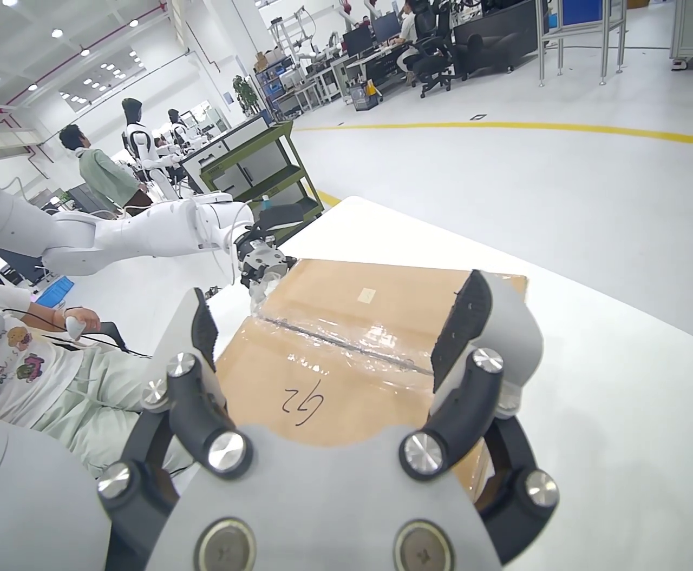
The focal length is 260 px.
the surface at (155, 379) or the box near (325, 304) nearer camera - the surface at (155, 379)
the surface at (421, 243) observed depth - 21.6 in
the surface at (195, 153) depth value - 69.4 in
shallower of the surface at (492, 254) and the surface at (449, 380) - the surface at (449, 380)
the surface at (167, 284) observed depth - 101.5 in
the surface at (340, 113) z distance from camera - 181.0 in
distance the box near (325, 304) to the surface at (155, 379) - 9.5 in
